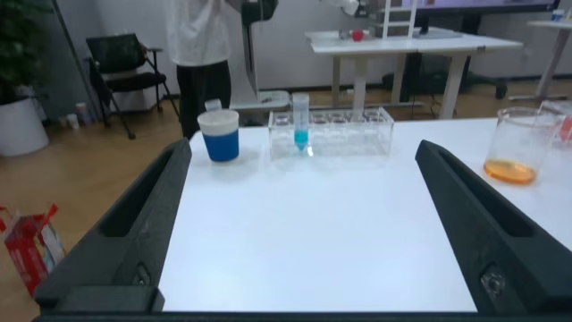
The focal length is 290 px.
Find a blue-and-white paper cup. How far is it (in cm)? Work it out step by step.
Location: (217, 121)
Opposite edges: (218, 110), (218, 161)
Size in pixels = 161 - 110 = 51 px
Physical size ~ 10.0 cm
Depth = focal length * physical size / size in pixels = 290 * 10.0 / 51 = 56.9 cm
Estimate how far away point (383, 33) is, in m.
1.984
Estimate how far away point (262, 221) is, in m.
0.419
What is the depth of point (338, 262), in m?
0.349
